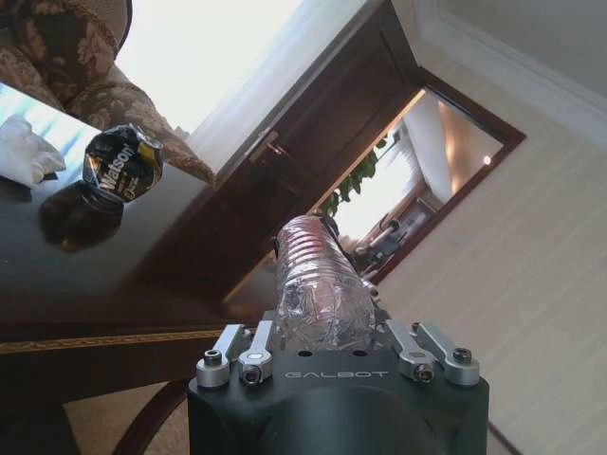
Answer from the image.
[request] pixel (x=536, y=365) vs pixel (x=499, y=145), which is further away
Reply in plain English.
[reply] Seen from the camera, of pixel (x=536, y=365) and pixel (x=499, y=145) the further one is pixel (x=499, y=145).
[request] Depth reading at pixel (x=321, y=174)? Use meters. Reply in plain English.
[reply] The distance from the camera to pixel (x=321, y=174) is 2.74m.
[request] Estimate depth: pixel (x=512, y=221). Use meters. Reply in plain English.
[reply] The range from the camera to pixel (x=512, y=221) is 2.26m.
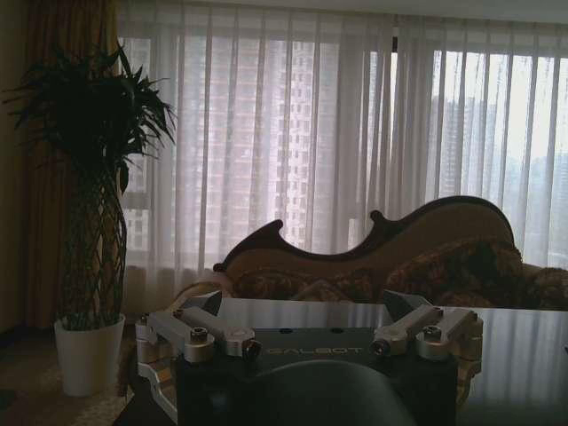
[request] pixel (x=455, y=289) vs pixel (x=163, y=257), which is further away
Reply in plain English.
[reply] Seen from the camera, of pixel (x=455, y=289) and pixel (x=163, y=257) the further one is pixel (x=163, y=257).
[request] Depth reading at pixel (x=492, y=72)? Use meters. Reply in plain English.
[reply] The distance from the camera to pixel (x=492, y=72) is 2.54m.
[request] Estimate depth: pixel (x=457, y=72). Use meters. Reply in plain English.
[reply] The range from the camera to pixel (x=457, y=72) is 2.53m.
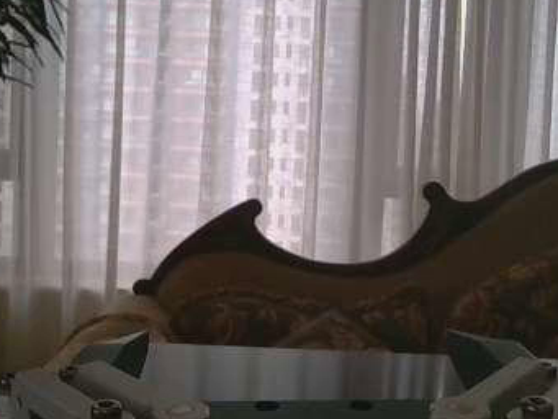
[request] pixel (x=193, y=95) vs pixel (x=288, y=306), which is further away
Reply in plain English.
[reply] Seen from the camera, of pixel (x=193, y=95) and pixel (x=288, y=306) the further one is pixel (x=193, y=95).
[request] Depth reading at pixel (x=82, y=251)? Use meters. Reply in plain English.
[reply] The distance from the camera to pixel (x=82, y=251) is 2.49m.
[request] Estimate depth: pixel (x=79, y=154). Use meters. Reply in plain English.
[reply] The range from the camera to pixel (x=79, y=154) is 2.46m.
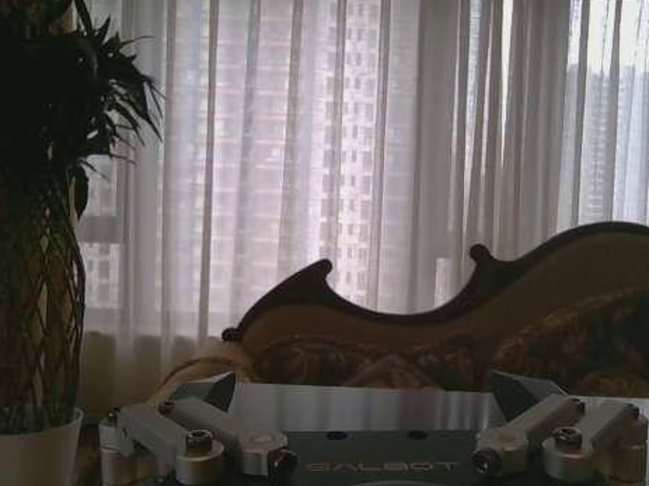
[request] pixel (x=349, y=67) vs pixel (x=261, y=328), which is further away
Reply in plain English.
[reply] Seen from the camera, of pixel (x=349, y=67) and pixel (x=261, y=328) the further one is pixel (x=349, y=67).
[request] Depth reading at pixel (x=431, y=328)? Use meters. Reply in plain English.
[reply] The distance from the camera to pixel (x=431, y=328) is 1.89m.
[request] Estimate depth: pixel (x=314, y=66). Use meters. Reply in plain English.
[reply] The range from the camera to pixel (x=314, y=66) is 2.49m.
